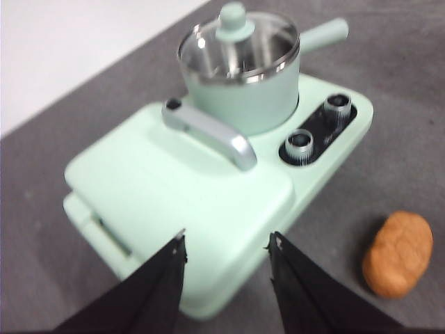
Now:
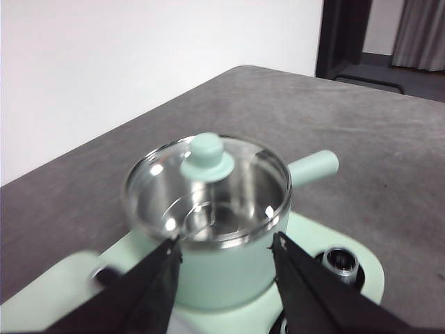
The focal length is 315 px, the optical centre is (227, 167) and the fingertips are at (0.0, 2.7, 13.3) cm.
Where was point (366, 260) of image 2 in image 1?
[361, 104]
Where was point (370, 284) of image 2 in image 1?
[359, 118]
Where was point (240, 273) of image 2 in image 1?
[260, 105]
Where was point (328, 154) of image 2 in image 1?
[340, 22]
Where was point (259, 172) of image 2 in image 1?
[277, 37]
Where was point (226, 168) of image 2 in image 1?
[248, 30]
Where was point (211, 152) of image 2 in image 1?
[236, 16]
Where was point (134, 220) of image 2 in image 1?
[189, 73]
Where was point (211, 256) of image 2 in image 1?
[239, 90]
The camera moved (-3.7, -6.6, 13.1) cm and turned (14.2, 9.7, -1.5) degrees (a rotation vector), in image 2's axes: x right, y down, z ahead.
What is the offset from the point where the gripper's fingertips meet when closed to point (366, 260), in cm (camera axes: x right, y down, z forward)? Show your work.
Match in image 1: (361, 104)
Lens distortion: small
With the camera's turn undone = (361, 104) rotated by (-14.2, -9.7, 1.5) degrees = (300, 187)
Parallax in y = 187 − 260 = -73 px
Pixels from centre = 187 − 167 = 20 px
Depth = (focal length × move down − pixels from centre × move ahead) / parallax = (315 × (-6.6) − 20 × 13.1) / (-73) = (-2079 − 262) / (-73) = -2341 / (-73) = 32.1 cm
Right of the camera ≈ 14.0 cm
Down from the camera ≈ 9.4 cm
From the fingertips = (right, down, depth) − fingertips = (14.0, 9.4, 32.1) − (0.0, 2.7, 13.3) = (14.0, 6.7, 18.8) cm
Between the fingers? no
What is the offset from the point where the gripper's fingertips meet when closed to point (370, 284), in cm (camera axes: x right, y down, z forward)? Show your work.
Match in image 1: (359, 118)
Lens distortion: small
With the camera's turn undone = (359, 118) rotated by (-14.2, -9.7, 1.5) degrees = (299, 200)
Parallax in y = 200 − 284 = -84 px
Pixels from centre = 200 − 167 = 33 px
Depth = (focal length × move down − pixels from centre × move ahead) / parallax = (315 × (-6.6) − 33 × 13.1) / (-84) = (-2079 − 432.3) / (-84) = -2511.3 / (-84) = 29.9 cm
Right of the camera = (x − centre x) × depth / focal length = (370 − 227) × 29.9 / 315 = 13.6 cm
Down from the camera = (y − centre y) × depth / focal length = (284 − 167) × 29.9 / 315 = 11.1 cm
From the fingertips = (right, down, depth) − fingertips = (13.6, 11.1, 29.9) − (0.0, 2.7, 13.3) = (13.6, 8.4, 16.6) cm
Between the fingers? no
